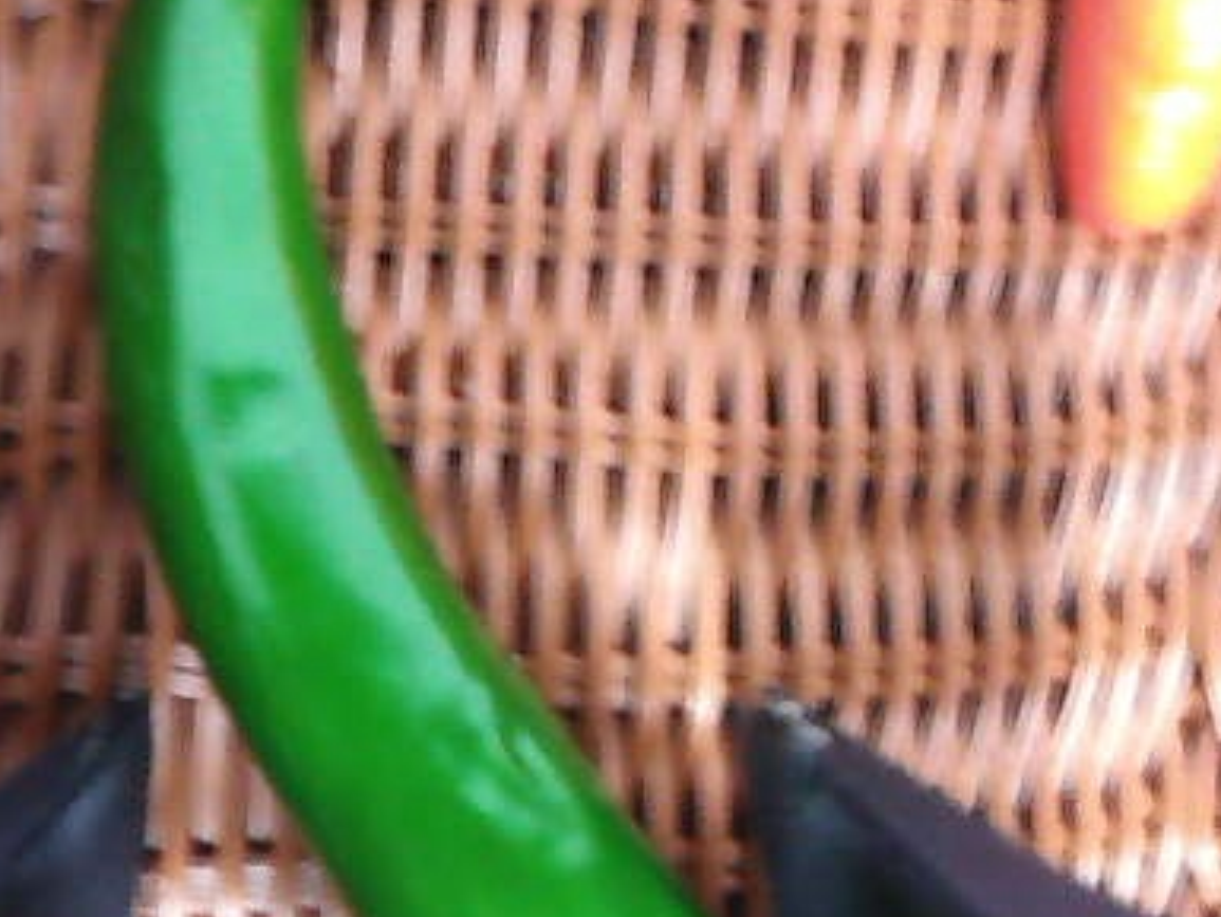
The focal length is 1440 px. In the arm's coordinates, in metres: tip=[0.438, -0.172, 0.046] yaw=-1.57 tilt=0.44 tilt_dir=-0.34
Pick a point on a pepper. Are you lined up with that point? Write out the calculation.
Pepper: pixel (334, 639)
Where the gripper would land: (464, 796)
Gap right in the picture ≈ -0.012 m
Gap up in the picture ≈ 0.014 m
Picture right, in the arm's axes = (cos(yaw), sin(yaw)) = (cos(-1.57), sin(-1.57)) = (0.001, -1.000)
Picture up, in the arm's axes = (-sin(yaw), cos(yaw)) = (1.000, 0.001)
Move = gap right × picture right + gap up × picture up = -0.012 × (0.001, -1.000) + 0.014 × (1.000, 0.001) = (0.014, 0.012) m
Goal = tip + move = (0.438, -0.172) + (0.014, 0.012) = (0.452, -0.160) m
Length of the move = √(0.014² + 0.012²) = 0.018 m
Lined up (within 0.02 m)? 0.018 < 0.02, so yes
